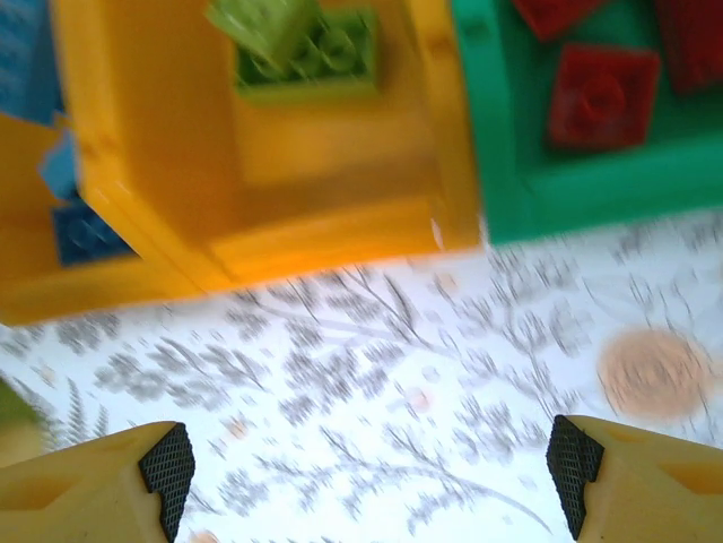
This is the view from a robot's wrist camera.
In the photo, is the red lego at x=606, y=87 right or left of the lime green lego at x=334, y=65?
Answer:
Right.
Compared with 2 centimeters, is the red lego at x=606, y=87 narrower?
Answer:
No.
